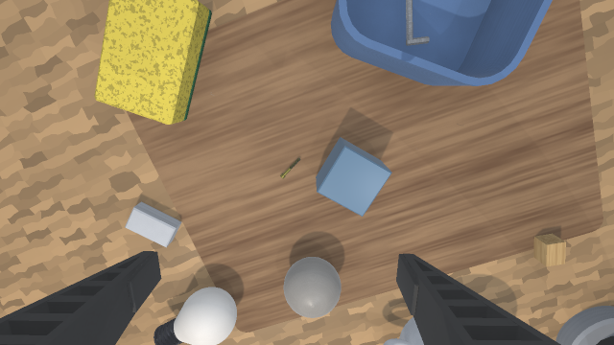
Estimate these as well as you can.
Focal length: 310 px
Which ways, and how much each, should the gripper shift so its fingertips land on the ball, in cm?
1.4 centimeters right, 11.6 centimeters down, 14.1 centimeters forward
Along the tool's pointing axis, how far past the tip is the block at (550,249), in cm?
17.4 centimeters
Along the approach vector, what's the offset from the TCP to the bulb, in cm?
14.2 centimeters
